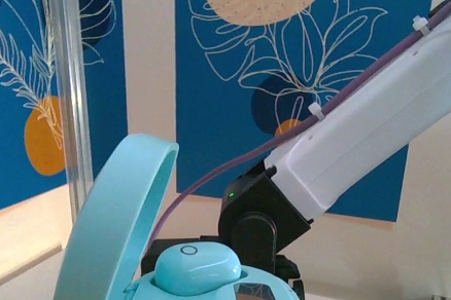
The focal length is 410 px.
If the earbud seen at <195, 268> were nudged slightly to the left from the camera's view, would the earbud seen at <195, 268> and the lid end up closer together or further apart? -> closer together
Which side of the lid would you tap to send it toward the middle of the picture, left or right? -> left
